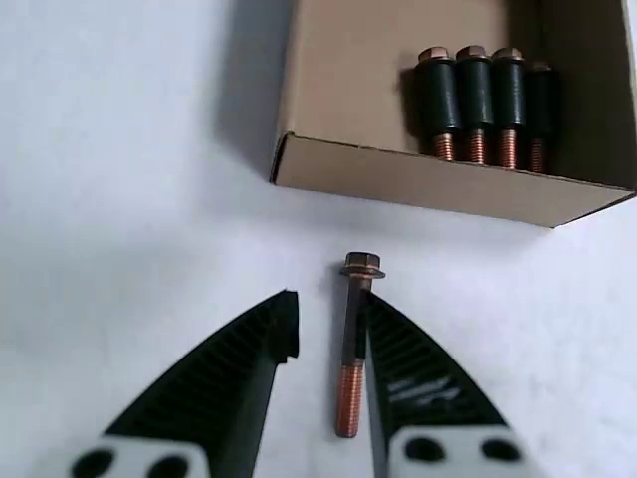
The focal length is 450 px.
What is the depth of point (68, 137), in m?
0.206
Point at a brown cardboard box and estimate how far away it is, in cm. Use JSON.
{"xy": [321, 104], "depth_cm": 23.1}
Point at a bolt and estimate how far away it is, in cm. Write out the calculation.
Location: (361, 266)
Edge pixels: (357, 431), (363, 252)
Size in the image = sqrt((363 - 357)^2 + (431 - 252)^2) = 179 px
Real size ≈ 7.5 cm
Distance = focal length * real size / size in the image = 450 * 7.5 / 179 = 18.9 cm
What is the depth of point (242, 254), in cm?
20.5
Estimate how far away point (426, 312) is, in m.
0.214
